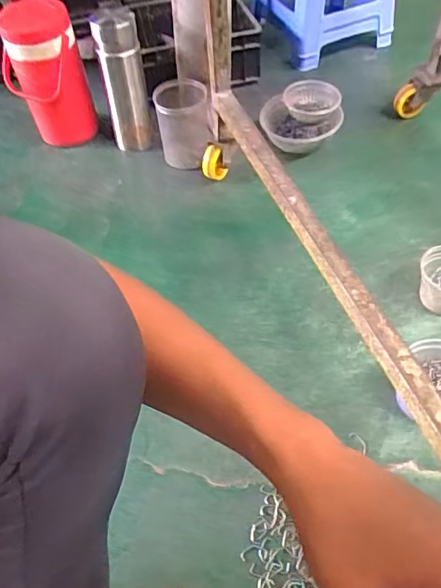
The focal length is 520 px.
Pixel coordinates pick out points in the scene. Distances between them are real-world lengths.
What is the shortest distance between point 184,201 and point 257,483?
0.58 meters

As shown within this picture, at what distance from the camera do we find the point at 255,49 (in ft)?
4.12

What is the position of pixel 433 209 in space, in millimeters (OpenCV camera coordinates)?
(416, -162, 1035)

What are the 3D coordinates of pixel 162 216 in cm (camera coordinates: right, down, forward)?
(-11.2, -14.8, 105.7)

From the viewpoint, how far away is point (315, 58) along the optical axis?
1.37 meters

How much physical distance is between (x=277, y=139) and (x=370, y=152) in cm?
20.9

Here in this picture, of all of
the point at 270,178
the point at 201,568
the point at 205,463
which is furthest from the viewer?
the point at 270,178

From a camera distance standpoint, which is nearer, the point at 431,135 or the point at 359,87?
the point at 431,135

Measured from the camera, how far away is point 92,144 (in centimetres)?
117.5

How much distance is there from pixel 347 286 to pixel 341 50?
92.9 cm

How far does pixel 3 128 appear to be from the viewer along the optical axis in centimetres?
123.9

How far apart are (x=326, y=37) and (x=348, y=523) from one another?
1.33 m

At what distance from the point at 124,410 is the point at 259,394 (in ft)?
0.27

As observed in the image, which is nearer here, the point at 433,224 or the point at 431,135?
the point at 433,224

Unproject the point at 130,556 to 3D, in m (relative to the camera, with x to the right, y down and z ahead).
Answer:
(-0.114, 0.334, 0.632)

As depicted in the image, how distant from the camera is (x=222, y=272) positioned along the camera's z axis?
940 mm

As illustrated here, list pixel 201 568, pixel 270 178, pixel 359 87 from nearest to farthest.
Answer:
pixel 201 568 < pixel 270 178 < pixel 359 87

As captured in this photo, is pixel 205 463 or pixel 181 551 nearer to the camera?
pixel 181 551

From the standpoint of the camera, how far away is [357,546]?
0.769 feet

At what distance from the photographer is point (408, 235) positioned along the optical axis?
983 millimetres

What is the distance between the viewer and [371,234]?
98.3 cm

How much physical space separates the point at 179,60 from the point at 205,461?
0.88 meters

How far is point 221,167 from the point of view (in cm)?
106.1
